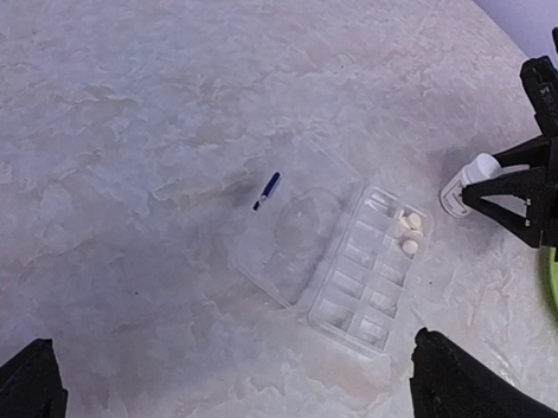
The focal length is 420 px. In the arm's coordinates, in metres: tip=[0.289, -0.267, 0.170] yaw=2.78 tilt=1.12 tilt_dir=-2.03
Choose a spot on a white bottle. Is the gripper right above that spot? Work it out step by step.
White bottle: at (483, 168)
Going straight down, the gripper lands at: (182, 404)
Offset right in the image ≈ 0.231 m
Offset up in the image ≈ 0.157 m
Image right, in the arm's axes = (cos(yaw), sin(yaw)) = (cos(2.78), sin(2.78)) = (-0.935, 0.354)
Image up, in the arm's axes = (-sin(yaw), cos(yaw)) = (-0.354, -0.935)
Move = offset right × image right + offset up × image up = 0.231 × (-0.935, 0.354) + 0.157 × (-0.354, -0.935) = (-0.272, -0.065) m
Target = tip + move = (0.289, -0.267) + (-0.272, -0.065) = (0.017, -0.332) m
Distance to move = √((-0.272)² + (-0.065)²) = 0.280 m
Lined up (within 0.02 m)? 0.280 ≥ 0.02, so no
